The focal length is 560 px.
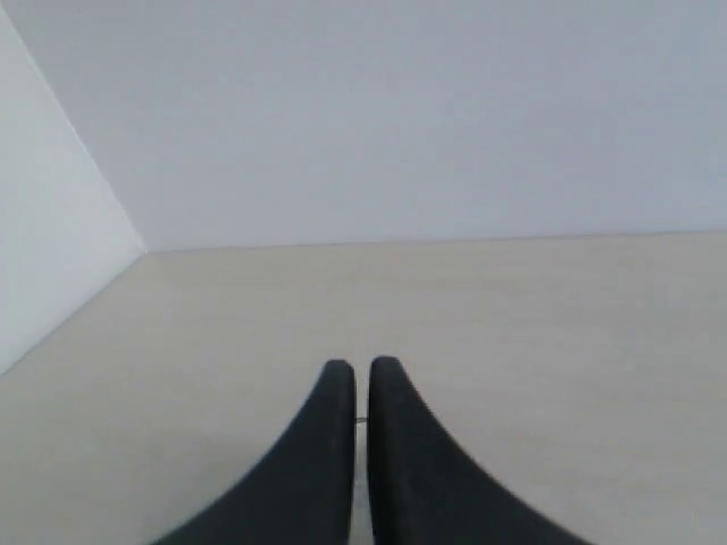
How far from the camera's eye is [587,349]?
54.3 centimetres

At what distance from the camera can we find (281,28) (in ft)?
2.305

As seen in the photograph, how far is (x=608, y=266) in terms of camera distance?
2.071ft

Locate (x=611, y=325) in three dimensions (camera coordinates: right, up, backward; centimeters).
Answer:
(24.6, -7.6, -55.7)

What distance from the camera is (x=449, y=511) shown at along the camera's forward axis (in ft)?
0.215

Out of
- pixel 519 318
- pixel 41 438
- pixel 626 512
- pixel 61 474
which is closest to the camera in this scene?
pixel 626 512

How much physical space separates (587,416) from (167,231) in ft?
2.759

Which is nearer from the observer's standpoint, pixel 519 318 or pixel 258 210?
pixel 519 318

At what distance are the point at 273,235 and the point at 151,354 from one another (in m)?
0.274

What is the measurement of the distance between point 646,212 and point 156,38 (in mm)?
689

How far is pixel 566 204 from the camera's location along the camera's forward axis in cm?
68.9

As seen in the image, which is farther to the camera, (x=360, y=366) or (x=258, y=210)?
(x=258, y=210)

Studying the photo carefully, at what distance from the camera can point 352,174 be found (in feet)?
2.627

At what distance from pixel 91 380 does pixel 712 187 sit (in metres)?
0.837

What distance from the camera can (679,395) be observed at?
1.532 ft

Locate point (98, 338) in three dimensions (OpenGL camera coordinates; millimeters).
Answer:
(-434, -149, -928)

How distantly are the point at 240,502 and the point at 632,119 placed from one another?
62.7 cm

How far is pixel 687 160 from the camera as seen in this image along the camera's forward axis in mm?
596

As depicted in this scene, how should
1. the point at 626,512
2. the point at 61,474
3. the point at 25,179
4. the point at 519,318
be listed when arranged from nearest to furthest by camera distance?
the point at 626,512 → the point at 519,318 → the point at 61,474 → the point at 25,179

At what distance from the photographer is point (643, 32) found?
53.4 centimetres

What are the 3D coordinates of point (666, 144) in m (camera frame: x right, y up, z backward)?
(0.320, 0.109, -0.595)

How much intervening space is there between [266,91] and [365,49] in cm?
17.0

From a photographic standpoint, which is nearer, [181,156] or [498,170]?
[498,170]
